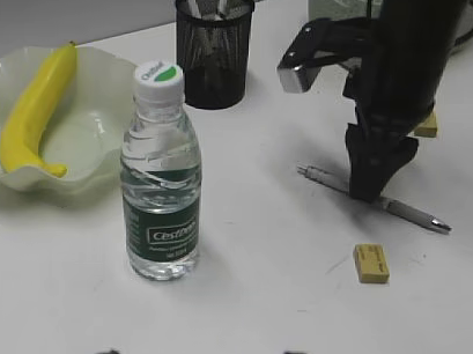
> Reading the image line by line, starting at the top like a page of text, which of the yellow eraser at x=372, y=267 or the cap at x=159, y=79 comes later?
The yellow eraser.
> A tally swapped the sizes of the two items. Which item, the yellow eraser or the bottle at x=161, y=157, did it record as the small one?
The bottle.
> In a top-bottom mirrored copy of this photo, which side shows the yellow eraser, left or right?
Right.
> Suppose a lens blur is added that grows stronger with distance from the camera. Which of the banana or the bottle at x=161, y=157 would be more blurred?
The banana.
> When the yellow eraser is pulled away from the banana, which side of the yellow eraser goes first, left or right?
Right.
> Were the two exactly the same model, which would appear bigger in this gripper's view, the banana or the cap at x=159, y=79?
The cap.
